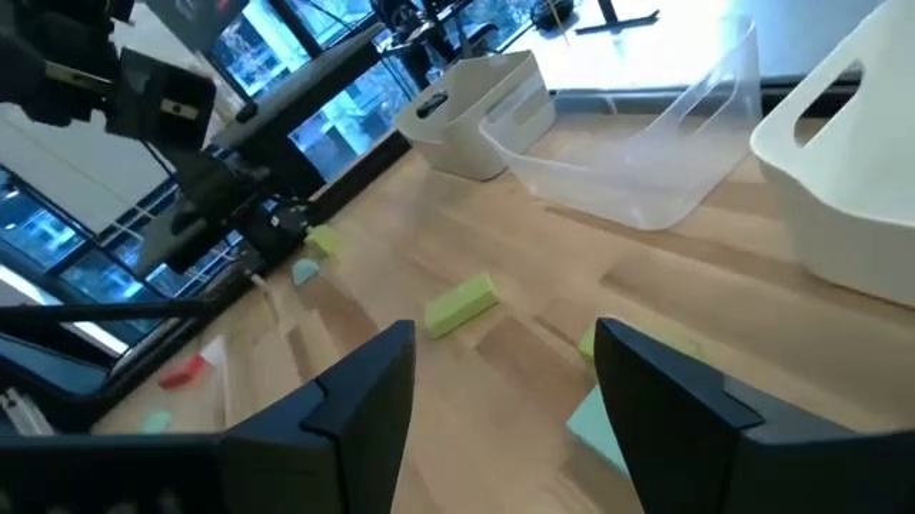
Q: Moving the white bin at x=839, y=177 which way, left or right, would make it more off-centre in the picture?
A: right
Q: Would the NumPy slice img[:, :img.shape[1] // 2] include the part of the white bin at x=839, y=177?
A: no
Q: If the camera faces along -z, as in OpenGL, which would have the smaller z coordinate, the teal block at x=589, y=421 or the yellow-green block at x=472, y=297?
A: the yellow-green block
Q: Suppose a haze effect is added that grows stronger toward the bottom of the picture; which of the yellow-green block at x=472, y=297 or the teal block at x=589, y=421 looks hazier?
A: the teal block
